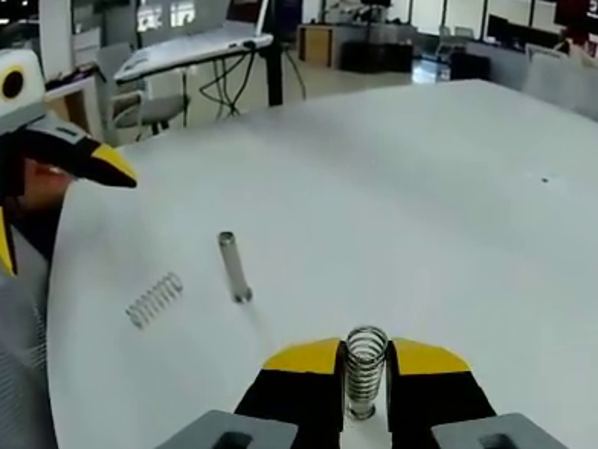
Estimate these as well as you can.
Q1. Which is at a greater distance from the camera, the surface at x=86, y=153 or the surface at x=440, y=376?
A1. The surface at x=86, y=153

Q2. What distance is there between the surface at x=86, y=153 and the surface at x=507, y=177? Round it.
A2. 48 centimetres

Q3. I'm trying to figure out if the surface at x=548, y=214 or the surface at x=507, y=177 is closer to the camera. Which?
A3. The surface at x=548, y=214

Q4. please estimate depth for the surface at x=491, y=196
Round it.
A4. 33 centimetres

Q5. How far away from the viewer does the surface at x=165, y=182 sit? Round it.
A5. 39 centimetres

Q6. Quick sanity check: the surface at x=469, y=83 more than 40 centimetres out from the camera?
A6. Yes

